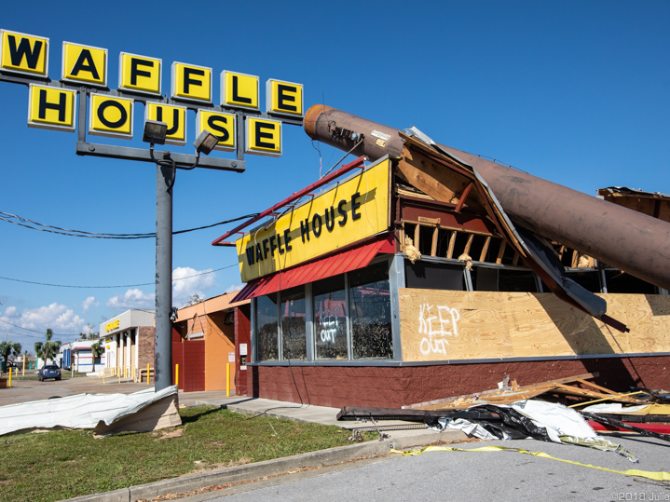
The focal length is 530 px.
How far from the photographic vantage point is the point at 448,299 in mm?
10014

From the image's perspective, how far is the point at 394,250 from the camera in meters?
9.76

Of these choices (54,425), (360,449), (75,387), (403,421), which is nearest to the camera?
(360,449)

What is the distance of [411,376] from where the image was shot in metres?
9.31

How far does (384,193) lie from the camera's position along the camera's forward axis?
32.1ft

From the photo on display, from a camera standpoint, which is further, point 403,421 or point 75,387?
point 75,387

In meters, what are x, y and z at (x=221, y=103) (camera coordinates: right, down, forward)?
(-2.77, -3.59, 13.04)

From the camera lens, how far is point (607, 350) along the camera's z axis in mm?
11031

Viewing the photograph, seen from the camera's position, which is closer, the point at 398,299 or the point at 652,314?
the point at 398,299

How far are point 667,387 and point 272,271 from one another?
9.72 meters

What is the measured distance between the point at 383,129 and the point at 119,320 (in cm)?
3512

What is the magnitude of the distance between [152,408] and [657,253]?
27.9ft

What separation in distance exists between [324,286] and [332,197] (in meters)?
2.08

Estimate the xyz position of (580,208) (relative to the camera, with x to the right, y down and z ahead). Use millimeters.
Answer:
(3956, -692, 8494)

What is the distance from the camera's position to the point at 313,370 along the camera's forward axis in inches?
479

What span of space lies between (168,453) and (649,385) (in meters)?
9.80

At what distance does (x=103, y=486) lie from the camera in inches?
224

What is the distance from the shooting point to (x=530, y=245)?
995 centimetres

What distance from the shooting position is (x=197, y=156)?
11472 mm

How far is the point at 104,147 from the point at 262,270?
17.9 feet

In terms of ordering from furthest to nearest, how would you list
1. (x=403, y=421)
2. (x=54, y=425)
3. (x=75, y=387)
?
(x=75, y=387) → (x=54, y=425) → (x=403, y=421)

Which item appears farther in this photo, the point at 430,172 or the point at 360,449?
the point at 430,172

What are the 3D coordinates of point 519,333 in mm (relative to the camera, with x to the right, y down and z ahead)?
(3649, 1640, 10432)
